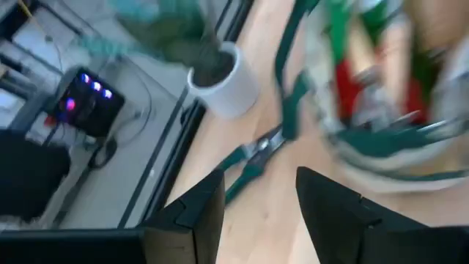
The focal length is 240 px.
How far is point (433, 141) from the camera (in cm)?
14.3
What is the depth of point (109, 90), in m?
2.283
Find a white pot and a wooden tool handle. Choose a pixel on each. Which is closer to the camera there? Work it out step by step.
White pot: at (229, 97), depth ≈ 35.0 cm
Wooden tool handle: at (396, 42), depth ≈ 17.3 cm
Compare the depths: 17.3 < 35.0
Closer: wooden tool handle
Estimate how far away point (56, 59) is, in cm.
231.8
